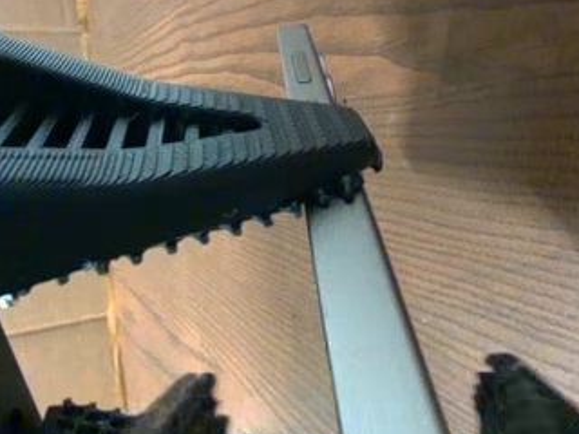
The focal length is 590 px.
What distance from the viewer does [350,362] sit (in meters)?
0.086

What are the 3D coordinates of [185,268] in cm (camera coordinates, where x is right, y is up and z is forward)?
(-8.2, -4.1, 47.8)

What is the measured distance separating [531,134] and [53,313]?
2.475ft

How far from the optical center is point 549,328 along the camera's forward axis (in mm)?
158

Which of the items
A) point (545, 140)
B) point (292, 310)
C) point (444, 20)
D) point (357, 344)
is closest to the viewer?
point (357, 344)

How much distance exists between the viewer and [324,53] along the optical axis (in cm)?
24.7

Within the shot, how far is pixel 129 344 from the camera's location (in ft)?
2.446

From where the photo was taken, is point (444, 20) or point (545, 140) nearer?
point (545, 140)

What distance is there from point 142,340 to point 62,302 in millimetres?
185

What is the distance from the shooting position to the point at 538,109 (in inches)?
6.00

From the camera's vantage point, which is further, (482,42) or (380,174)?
(380,174)

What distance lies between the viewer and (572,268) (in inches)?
5.85

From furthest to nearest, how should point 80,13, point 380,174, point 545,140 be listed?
point 80,13, point 380,174, point 545,140

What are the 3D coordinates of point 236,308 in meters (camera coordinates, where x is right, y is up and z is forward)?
(-0.034, -0.059, 0.384)

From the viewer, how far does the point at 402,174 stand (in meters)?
0.209

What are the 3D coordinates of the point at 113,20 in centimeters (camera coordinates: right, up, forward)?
(-18.2, 20.4, 61.5)

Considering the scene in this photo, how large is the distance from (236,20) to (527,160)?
0.709 ft

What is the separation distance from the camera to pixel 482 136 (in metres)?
0.172

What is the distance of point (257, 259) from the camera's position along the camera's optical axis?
13.46 inches

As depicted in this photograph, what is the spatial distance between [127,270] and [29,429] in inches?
22.46

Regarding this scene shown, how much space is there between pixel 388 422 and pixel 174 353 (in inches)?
19.18

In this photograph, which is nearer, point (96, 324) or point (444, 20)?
point (444, 20)

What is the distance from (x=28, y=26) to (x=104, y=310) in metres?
0.378
